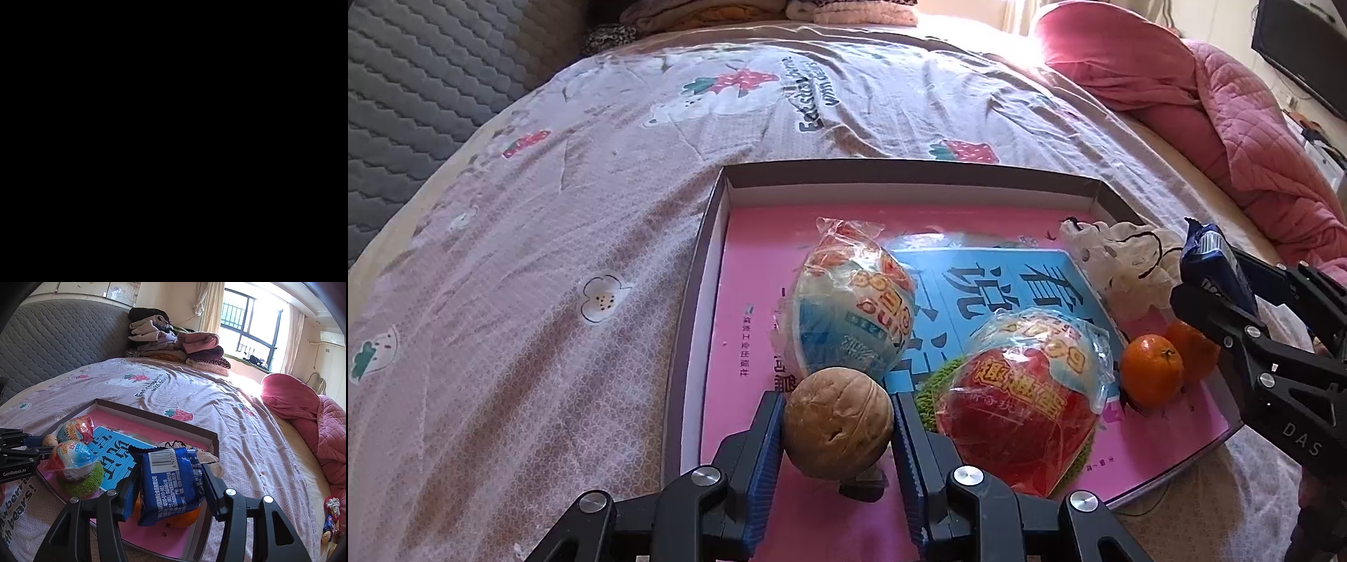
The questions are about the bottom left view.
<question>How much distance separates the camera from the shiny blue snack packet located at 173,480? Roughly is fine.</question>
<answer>That's 9 centimetres.</answer>
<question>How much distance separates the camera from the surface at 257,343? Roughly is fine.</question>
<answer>That's 215 centimetres.</answer>
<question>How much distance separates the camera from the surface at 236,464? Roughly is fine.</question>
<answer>That's 23 centimetres.</answer>
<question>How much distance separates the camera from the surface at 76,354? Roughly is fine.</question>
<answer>That's 59 centimetres.</answer>
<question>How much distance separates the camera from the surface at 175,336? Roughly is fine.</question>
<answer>That's 112 centimetres.</answer>
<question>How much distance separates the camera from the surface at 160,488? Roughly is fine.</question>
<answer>That's 9 centimetres.</answer>
